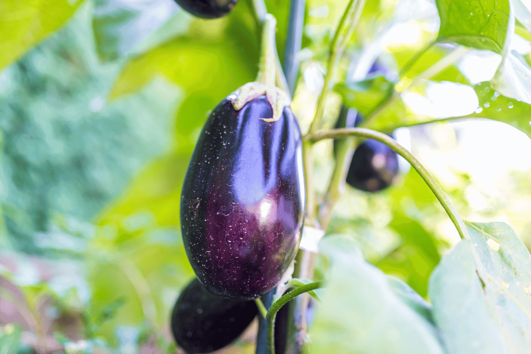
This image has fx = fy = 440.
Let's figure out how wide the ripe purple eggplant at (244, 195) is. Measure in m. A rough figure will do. I'd say 0.08 m.
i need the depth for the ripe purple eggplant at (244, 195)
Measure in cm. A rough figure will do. Close to 30 cm.
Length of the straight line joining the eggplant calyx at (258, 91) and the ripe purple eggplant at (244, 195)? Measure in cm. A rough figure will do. Looks like 10 cm.
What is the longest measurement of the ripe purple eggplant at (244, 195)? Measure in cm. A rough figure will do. It's about 15 cm long.
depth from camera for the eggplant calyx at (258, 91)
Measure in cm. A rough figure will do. 35 cm.
